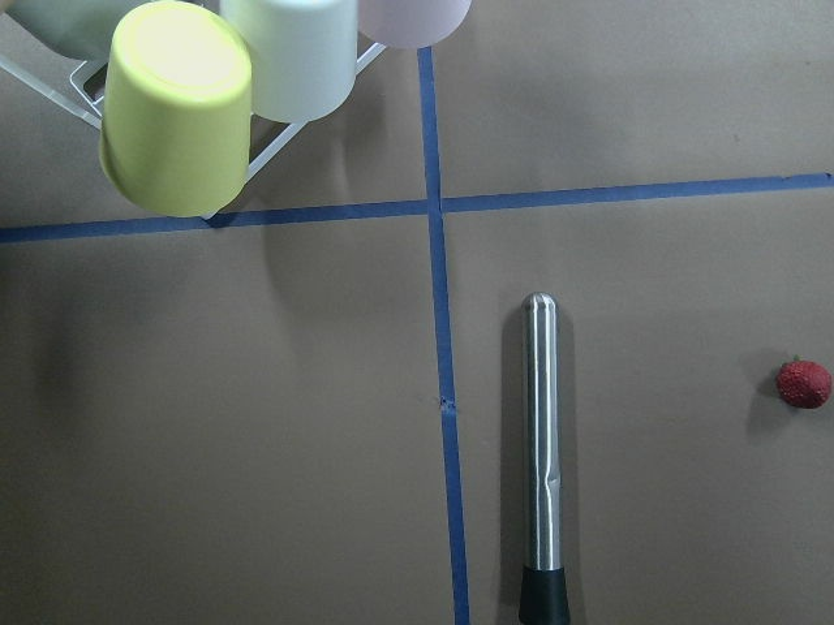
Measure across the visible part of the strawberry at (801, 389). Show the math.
True span ≈ 2.9 cm
Edge pixels: (796, 407), (810, 362)
Span in the image = √((810 − 796)² + (407 − 362)²) = 47 px
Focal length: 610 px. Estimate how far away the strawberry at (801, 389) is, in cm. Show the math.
Distance = focal length × true span ÷ span in the image = 610 × 2.9 ÷ 47 = 37.6 cm
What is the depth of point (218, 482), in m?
0.40
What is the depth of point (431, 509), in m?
0.40
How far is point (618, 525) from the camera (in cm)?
39.6
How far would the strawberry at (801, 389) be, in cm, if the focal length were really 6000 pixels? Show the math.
Distance = focal length × true span ÷ span in the image = 6000 × 2.9 ÷ 47 = 370.2 cm
